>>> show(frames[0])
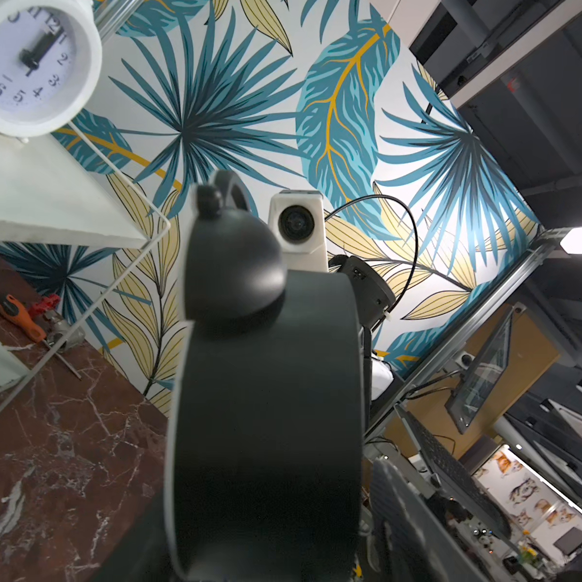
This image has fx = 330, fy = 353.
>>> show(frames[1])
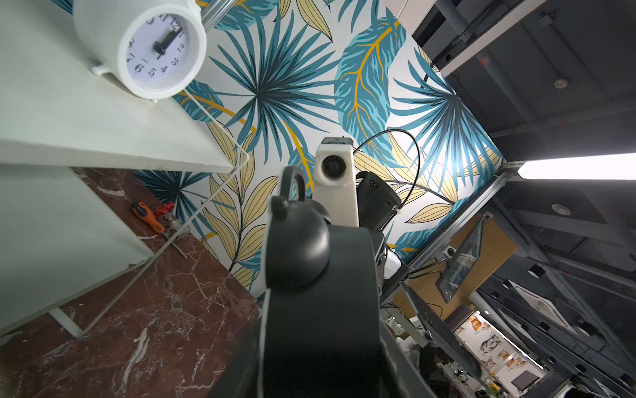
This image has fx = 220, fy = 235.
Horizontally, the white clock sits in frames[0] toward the left.
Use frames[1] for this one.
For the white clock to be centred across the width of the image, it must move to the right.
